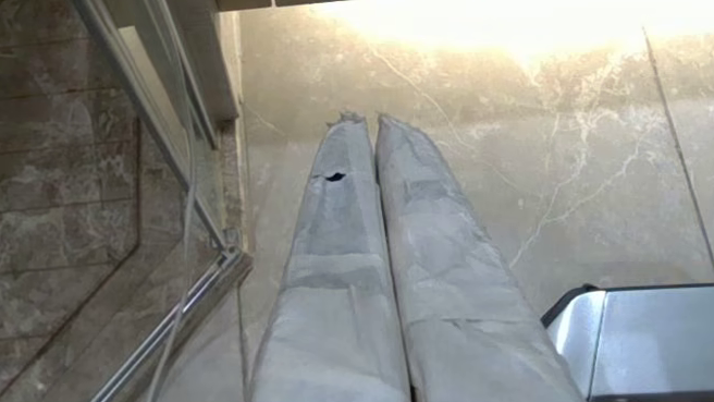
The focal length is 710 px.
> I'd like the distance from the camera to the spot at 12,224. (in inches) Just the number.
33.4
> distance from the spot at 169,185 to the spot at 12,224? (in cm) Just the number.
19.7
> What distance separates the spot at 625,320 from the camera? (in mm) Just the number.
616
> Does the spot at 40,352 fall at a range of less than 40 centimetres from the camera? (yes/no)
no
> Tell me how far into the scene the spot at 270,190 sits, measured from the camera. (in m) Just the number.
0.905
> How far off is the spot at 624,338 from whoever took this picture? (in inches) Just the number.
24.1
